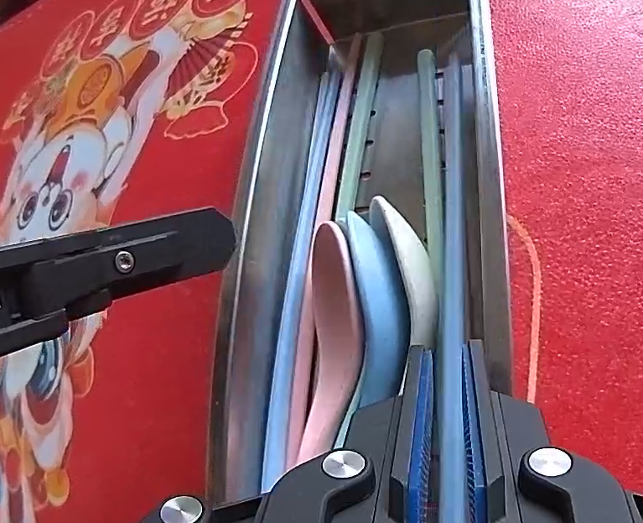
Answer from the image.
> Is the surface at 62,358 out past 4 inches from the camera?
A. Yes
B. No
A
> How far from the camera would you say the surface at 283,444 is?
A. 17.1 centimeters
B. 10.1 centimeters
A
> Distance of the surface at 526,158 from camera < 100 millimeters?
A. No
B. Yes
A
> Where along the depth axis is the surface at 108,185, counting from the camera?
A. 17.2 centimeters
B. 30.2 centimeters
B
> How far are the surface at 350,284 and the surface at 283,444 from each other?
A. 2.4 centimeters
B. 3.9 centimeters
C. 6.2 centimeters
C
